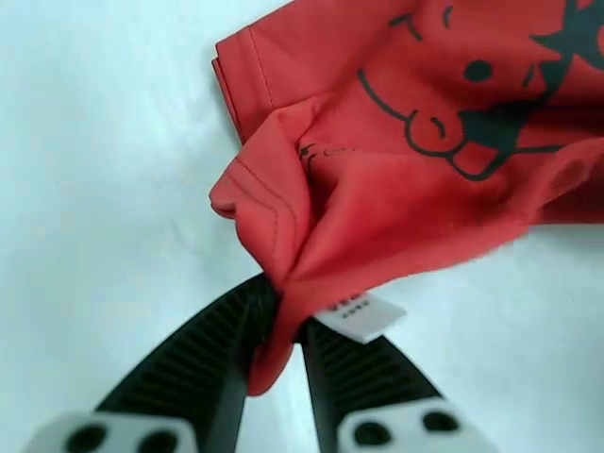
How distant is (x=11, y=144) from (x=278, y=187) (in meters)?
0.181

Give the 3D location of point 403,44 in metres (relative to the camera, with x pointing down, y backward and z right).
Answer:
(-0.077, -0.182, 0.043)

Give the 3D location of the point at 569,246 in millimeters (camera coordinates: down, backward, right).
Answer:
(9, -194, 121)

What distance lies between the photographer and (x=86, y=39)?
8.93 inches

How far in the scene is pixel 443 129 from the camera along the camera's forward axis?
7.35 inches

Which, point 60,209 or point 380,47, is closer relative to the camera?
point 380,47

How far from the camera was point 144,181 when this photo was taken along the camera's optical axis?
228 mm

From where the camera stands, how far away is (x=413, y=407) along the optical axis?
80mm

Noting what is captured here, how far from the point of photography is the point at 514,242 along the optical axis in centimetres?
19.8

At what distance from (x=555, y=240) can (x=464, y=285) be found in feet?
0.146

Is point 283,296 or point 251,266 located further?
point 251,266

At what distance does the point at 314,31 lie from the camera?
0.197m

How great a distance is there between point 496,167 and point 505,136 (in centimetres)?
1.4

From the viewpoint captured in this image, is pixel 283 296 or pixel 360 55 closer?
pixel 283 296

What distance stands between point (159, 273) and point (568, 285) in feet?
0.665

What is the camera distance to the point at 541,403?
202mm

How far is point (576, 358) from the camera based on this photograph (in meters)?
0.197

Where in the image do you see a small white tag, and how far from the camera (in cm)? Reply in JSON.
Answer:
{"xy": [359, 316], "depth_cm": 11.1}
